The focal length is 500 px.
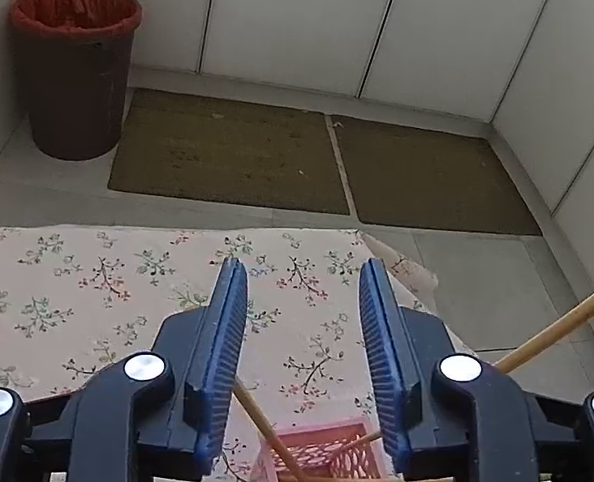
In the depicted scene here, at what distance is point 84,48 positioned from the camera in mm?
764

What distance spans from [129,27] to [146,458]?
0.877 m

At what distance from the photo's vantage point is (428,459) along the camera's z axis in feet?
0.246

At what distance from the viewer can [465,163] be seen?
4.180 ft

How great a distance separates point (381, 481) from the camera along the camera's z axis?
0.294m

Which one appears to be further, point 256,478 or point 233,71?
point 233,71

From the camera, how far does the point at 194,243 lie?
1.708 ft

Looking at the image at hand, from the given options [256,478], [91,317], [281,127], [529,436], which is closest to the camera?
[529,436]

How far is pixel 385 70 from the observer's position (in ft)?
3.824

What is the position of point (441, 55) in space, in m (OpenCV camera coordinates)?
(0.360, -0.452, 1.140)

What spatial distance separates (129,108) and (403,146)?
2.287 ft

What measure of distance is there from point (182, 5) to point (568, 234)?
0.997 metres

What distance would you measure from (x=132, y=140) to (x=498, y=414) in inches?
41.93

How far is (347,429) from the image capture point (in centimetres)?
32.9

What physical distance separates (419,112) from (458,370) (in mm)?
1286

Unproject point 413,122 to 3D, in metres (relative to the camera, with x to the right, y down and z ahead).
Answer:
(0.318, -0.317, 1.308)

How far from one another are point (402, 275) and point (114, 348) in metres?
0.376

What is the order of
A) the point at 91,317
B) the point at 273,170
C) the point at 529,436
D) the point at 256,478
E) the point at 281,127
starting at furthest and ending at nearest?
the point at 281,127 > the point at 273,170 > the point at 91,317 > the point at 256,478 > the point at 529,436

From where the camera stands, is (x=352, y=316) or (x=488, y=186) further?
(x=488, y=186)

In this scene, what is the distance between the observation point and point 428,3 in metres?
1.033

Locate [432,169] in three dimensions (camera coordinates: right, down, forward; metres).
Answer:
(0.342, -0.174, 1.219)

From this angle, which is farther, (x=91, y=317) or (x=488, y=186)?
(x=488, y=186)

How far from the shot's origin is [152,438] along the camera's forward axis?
0.074 metres
